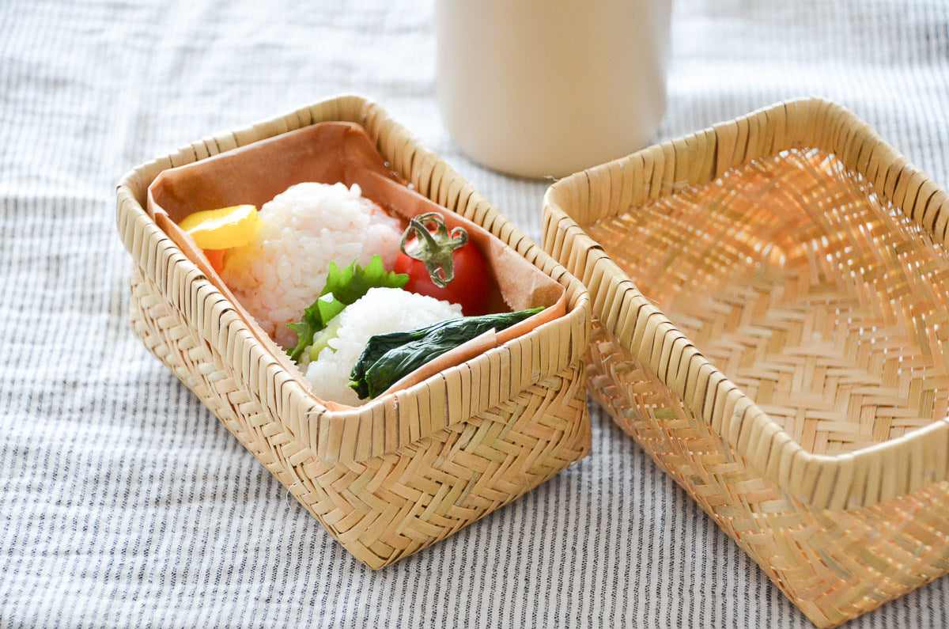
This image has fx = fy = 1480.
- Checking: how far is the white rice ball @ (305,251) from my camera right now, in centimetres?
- 60.1 cm
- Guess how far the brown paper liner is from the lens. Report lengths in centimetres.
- 65.0 cm
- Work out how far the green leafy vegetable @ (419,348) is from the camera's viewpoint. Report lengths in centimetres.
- 53.7 cm
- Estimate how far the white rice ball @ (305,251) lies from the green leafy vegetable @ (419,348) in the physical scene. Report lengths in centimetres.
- 8.9 cm
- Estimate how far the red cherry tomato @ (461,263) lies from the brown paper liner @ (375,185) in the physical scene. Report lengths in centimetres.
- 8.3 cm
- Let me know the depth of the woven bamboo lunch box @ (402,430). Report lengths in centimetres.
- 51.5 cm
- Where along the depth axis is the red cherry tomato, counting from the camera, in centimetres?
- 58.6 cm
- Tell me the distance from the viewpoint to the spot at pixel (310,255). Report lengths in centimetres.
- 60.1 cm
